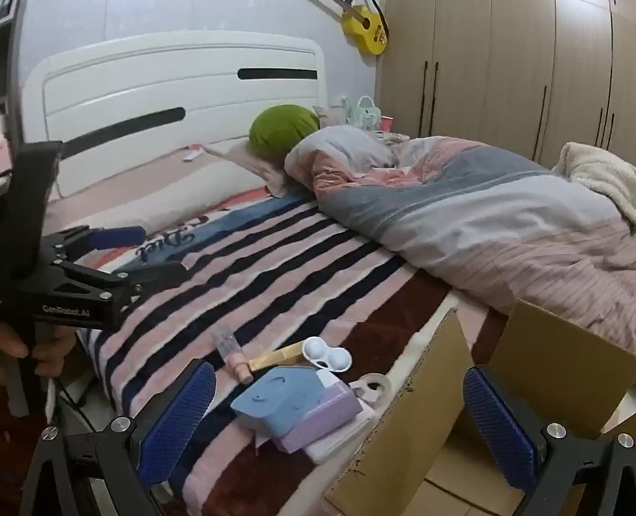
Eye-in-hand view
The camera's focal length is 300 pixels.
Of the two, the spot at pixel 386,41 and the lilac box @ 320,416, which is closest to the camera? The lilac box @ 320,416.
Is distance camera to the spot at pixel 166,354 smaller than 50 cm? yes
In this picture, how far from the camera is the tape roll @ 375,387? The depth is 31.4 cm.
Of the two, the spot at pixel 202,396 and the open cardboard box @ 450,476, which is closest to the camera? It looks like the spot at pixel 202,396 is nearer.
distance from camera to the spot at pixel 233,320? The spot at pixel 233,320 sits about 42.0 cm away.
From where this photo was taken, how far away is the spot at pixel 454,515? It's about 17.2 cm away.
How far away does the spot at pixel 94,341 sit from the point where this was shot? The spot at pixel 94,341 sits about 38.8 cm away.
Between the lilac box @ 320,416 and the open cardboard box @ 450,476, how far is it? Around 14.7 cm.
